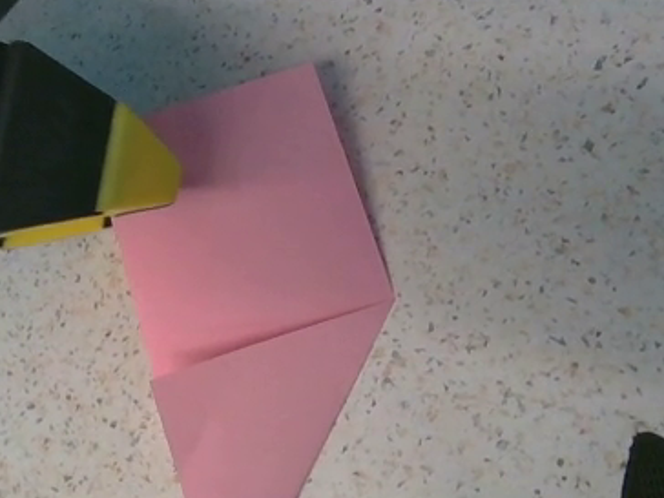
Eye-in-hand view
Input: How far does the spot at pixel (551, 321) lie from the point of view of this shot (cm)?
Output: 24.4 cm
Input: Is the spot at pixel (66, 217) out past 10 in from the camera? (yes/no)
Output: no
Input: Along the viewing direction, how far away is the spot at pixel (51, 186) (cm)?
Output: 20.4 cm
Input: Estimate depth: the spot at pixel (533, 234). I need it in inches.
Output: 10.0 in
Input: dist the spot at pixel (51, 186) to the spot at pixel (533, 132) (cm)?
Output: 16.7 cm
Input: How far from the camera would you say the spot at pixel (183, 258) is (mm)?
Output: 290 mm
